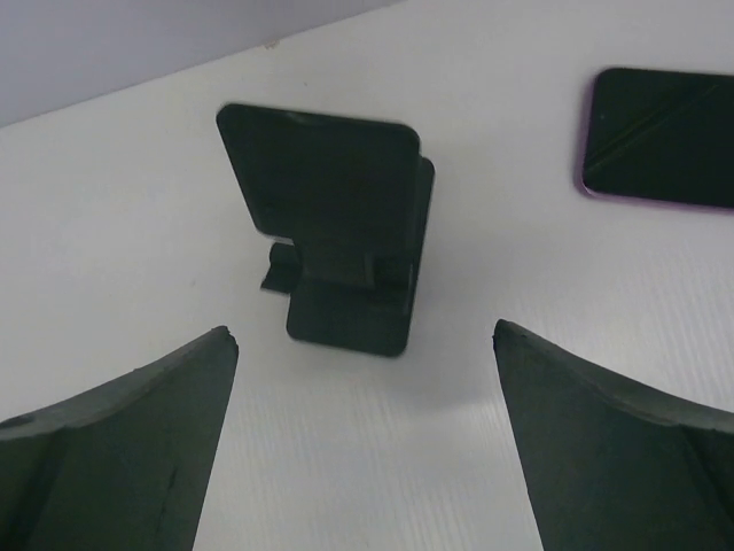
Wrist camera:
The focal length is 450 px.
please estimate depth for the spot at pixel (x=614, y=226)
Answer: 241 mm
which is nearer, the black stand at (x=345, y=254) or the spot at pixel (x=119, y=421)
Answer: the spot at pixel (x=119, y=421)
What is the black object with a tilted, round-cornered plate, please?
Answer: A small black stand
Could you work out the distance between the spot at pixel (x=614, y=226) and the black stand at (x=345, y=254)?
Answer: 153 mm
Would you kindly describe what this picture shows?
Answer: Two dark gripper fingers reach in from the bottom corners over a pale surface, where a small black stand sits near a flat dark object that looks like a phone.
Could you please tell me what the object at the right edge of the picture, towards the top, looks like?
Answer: It looks like a smartphone lying flat, with a dark screen and a purplish edge.
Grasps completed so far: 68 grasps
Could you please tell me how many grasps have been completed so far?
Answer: 68 grasps
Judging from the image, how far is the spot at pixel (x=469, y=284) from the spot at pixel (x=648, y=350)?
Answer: 100 mm
